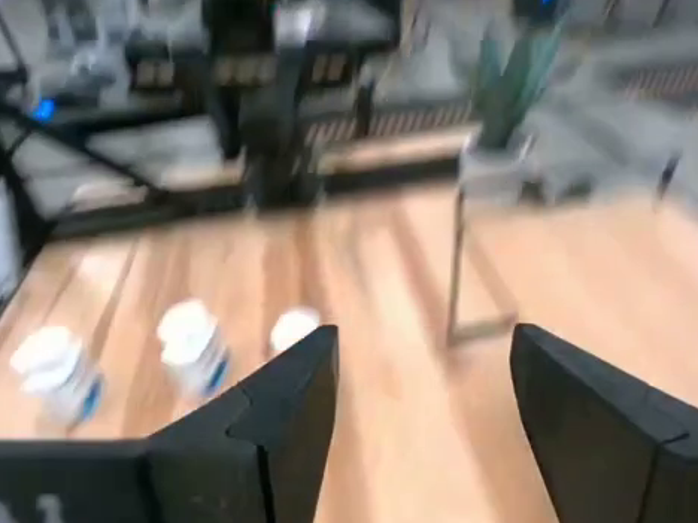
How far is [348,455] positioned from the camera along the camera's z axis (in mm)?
429

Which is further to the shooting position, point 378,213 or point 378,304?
point 378,213

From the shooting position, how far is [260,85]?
424mm

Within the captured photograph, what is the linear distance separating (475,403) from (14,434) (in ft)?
1.50

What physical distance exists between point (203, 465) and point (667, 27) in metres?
5.48

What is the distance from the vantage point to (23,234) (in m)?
0.75

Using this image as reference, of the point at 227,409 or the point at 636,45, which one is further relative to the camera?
the point at 636,45

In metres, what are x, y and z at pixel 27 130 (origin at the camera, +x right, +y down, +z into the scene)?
(-0.451, -0.184, 0.708)

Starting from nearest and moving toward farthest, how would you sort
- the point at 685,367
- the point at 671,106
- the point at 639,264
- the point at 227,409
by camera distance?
1. the point at 227,409
2. the point at 685,367
3. the point at 639,264
4. the point at 671,106

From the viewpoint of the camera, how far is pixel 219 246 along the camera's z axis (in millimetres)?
737

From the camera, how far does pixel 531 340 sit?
92 millimetres

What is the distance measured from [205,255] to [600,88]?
359.5 cm

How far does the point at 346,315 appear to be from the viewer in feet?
1.91

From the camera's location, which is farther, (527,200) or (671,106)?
(671,106)

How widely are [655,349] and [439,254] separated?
0.28 m

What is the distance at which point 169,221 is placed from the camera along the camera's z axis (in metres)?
0.82

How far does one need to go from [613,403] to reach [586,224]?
2.235ft

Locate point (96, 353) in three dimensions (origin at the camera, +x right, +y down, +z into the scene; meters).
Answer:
(-0.294, 0.108, 0.580)

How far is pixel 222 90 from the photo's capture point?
0.42 metres

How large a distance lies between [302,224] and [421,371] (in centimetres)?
34.9

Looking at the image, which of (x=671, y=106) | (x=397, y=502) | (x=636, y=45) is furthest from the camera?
(x=636, y=45)

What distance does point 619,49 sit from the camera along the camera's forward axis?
4.00m

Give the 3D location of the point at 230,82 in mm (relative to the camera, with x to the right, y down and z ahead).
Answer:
(-99, -151, 417)
